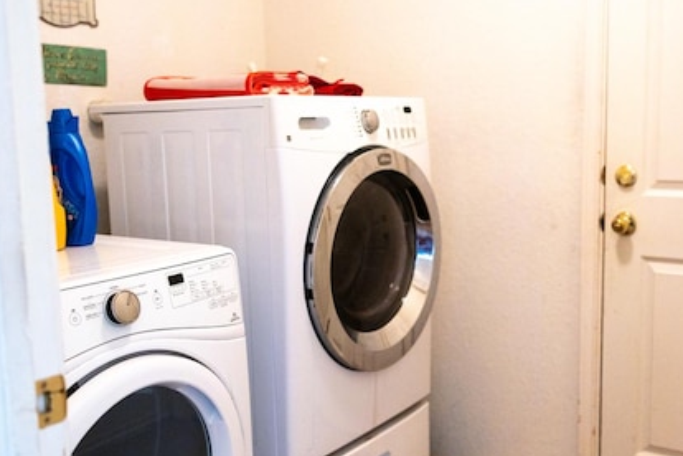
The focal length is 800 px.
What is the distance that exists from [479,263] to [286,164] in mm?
906

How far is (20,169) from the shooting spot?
0.85 meters

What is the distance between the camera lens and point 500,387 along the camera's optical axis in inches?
95.4

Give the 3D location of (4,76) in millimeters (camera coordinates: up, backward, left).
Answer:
(154, -823, 344)

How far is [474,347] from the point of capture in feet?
8.08

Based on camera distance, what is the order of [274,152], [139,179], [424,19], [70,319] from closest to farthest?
[70,319], [274,152], [139,179], [424,19]

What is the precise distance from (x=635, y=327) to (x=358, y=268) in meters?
0.79

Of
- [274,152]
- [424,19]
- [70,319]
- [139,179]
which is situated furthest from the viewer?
[424,19]

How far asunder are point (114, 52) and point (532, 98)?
1201 millimetres

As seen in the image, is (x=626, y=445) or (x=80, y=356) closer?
(x=80, y=356)

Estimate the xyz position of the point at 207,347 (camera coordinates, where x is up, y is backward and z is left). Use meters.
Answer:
(-0.23, -1.54, 0.26)

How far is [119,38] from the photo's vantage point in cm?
231

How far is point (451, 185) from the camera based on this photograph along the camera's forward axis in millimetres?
2456

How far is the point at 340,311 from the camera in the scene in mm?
1957

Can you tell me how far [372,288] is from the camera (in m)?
2.09

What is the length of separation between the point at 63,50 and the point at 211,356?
1.07 metres

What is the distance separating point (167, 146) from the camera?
1969mm

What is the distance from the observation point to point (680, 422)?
2120 mm

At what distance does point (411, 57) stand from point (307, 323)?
1059mm

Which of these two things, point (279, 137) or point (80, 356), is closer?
point (80, 356)

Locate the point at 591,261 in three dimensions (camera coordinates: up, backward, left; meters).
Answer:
(-0.09, -2.20, -0.70)

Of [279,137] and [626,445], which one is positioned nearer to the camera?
[279,137]

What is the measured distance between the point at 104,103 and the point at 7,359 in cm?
152
